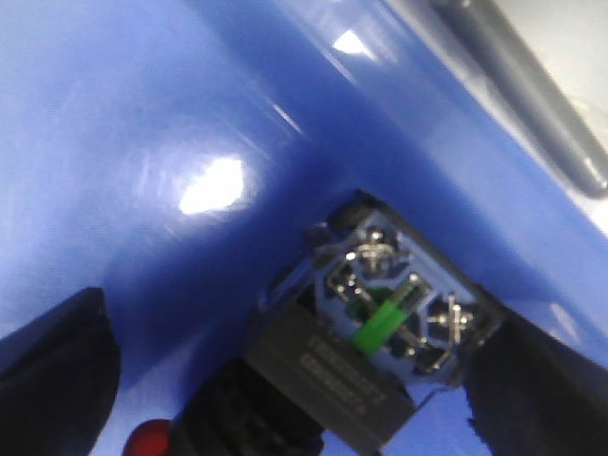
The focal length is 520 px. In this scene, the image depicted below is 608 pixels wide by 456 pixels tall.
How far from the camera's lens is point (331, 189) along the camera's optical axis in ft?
0.382

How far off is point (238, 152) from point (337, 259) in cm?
3.8

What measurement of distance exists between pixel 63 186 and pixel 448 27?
0.089m

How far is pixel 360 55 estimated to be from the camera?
8.7 cm

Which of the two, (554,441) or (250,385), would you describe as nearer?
(554,441)

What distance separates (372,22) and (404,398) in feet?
0.219

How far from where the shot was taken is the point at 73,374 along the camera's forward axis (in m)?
0.087

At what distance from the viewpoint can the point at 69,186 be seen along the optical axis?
11.6cm

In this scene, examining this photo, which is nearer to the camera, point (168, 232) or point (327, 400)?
point (327, 400)

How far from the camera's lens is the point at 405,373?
0.319ft

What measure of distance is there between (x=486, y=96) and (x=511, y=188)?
0.026 m

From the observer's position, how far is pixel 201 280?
0.397 ft

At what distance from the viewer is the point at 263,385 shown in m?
0.101

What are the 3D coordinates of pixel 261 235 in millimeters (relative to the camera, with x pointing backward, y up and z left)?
(-119, -2, 10)

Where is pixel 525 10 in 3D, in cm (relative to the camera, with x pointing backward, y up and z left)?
(-11.3, 4.7, -4.8)

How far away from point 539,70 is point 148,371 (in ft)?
0.363

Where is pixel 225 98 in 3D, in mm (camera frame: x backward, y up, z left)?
(-112, 28, 17)

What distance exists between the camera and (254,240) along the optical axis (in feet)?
0.391

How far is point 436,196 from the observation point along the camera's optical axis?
0.099 metres

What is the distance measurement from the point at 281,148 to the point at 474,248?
0.046m

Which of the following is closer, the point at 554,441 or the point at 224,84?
the point at 554,441
